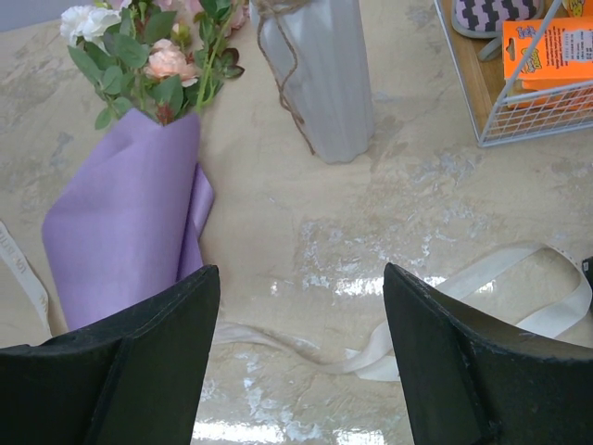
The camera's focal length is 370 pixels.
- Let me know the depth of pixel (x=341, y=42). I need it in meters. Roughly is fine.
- 0.26 meters
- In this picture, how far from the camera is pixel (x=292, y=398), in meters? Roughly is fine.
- 0.36 meters
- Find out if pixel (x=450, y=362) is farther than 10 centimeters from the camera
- nope
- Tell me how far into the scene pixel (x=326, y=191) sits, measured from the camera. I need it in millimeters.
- 417 millimeters
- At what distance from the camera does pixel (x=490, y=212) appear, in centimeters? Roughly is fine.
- 37 centimeters
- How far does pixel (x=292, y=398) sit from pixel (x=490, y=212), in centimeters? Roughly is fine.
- 27 centimeters
